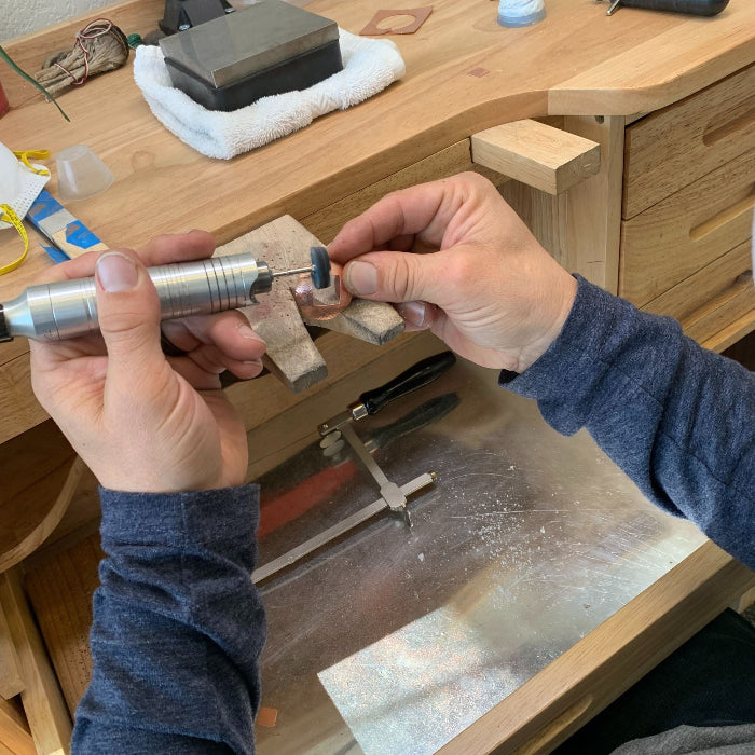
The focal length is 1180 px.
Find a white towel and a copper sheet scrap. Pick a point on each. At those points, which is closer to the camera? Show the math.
White towel: pixel (268, 109), depth ≈ 97.0 cm
Copper sheet scrap: pixel (400, 29), depth ≈ 111.2 cm
Compare the depths: 97.0 < 111.2
Closer to the camera: white towel
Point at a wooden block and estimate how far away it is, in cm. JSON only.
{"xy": [287, 314], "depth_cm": 83.6}
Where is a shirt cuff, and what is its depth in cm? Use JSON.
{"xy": [180, 516], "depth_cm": 76.3}
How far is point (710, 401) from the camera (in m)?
0.860
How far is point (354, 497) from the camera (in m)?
1.102
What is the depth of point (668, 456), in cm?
87.3
